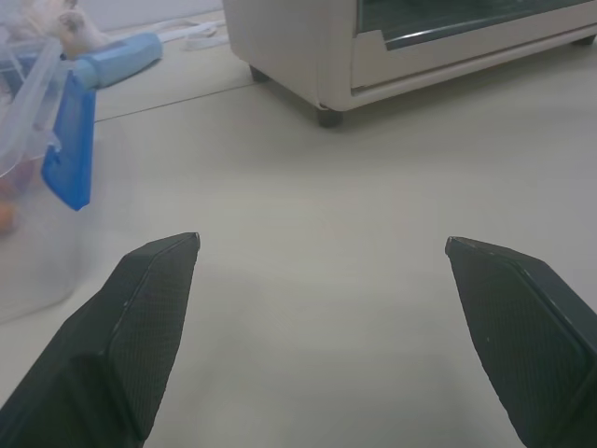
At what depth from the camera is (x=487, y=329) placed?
0.260 feet

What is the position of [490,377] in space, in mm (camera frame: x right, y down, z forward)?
(41, 32, 77)

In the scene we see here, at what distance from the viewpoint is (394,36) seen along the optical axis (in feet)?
0.695

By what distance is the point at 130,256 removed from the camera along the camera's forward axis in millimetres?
77

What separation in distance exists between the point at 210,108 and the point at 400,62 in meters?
0.154

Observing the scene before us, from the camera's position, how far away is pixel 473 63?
9.52 inches

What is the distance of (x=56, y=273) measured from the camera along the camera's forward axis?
0.479 feet

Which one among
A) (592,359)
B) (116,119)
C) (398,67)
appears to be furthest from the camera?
(116,119)

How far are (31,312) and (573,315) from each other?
175 mm

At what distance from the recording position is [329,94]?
0.215 m

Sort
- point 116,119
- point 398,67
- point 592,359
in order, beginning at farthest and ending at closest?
1. point 116,119
2. point 398,67
3. point 592,359

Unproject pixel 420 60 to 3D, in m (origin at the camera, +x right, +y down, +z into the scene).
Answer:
(0.074, -0.101, 0.222)

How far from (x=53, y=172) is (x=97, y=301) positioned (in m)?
0.101

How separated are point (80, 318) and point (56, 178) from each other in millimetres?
101

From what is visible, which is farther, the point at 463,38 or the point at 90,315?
the point at 463,38

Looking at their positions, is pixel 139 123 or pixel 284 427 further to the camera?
pixel 139 123

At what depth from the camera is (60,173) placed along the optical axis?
14.5 cm

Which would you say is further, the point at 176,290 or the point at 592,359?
the point at 176,290

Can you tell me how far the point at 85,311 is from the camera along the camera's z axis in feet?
0.207

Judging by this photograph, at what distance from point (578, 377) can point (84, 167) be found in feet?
0.630

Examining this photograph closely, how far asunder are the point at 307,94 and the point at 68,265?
168mm

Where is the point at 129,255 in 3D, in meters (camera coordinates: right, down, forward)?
(-0.036, 0.006, 0.078)

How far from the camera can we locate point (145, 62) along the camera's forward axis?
15.85 inches
